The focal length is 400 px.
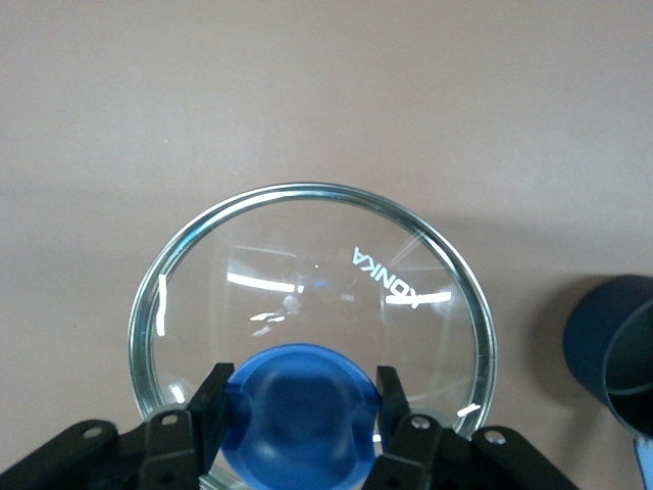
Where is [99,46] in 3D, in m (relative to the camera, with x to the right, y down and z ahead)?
(-0.254, -0.224, 0.433)

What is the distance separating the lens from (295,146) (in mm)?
448

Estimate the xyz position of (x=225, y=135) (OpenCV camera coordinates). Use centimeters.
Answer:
(-11.7, -12.9, 44.7)

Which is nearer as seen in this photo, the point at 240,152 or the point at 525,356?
the point at 240,152

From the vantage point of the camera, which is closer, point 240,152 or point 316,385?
point 316,385

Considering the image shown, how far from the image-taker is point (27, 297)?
48.0 centimetres

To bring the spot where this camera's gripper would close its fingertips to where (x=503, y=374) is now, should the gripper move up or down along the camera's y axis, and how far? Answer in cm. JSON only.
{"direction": "down", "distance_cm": 9.2}

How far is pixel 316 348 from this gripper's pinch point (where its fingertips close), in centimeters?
3.5

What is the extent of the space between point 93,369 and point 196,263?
8.53 inches

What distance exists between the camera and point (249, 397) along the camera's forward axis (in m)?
0.14

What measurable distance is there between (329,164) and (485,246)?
206 mm

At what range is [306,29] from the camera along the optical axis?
1.404 feet

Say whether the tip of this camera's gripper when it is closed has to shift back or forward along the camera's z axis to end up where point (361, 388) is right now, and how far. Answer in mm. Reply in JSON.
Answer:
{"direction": "back", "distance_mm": 25}

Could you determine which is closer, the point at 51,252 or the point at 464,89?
the point at 464,89

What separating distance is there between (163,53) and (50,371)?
0.41 meters

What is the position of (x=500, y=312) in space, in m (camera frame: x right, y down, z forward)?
(0.206, 0.076, 0.475)

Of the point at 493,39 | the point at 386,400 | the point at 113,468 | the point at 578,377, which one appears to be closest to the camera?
the point at 113,468

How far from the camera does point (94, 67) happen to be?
1.432 feet

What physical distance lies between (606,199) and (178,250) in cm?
47.8

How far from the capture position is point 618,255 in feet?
1.52

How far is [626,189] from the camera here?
1.478ft

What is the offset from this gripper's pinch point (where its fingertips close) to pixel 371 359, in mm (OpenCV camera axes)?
(56, 57, 264)

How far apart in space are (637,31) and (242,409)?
1.791 ft

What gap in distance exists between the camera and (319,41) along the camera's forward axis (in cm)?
43.0

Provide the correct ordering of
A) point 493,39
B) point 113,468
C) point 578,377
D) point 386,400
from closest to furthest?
point 113,468, point 386,400, point 493,39, point 578,377

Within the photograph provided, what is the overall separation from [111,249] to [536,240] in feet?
1.65

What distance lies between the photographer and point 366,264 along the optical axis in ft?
1.49
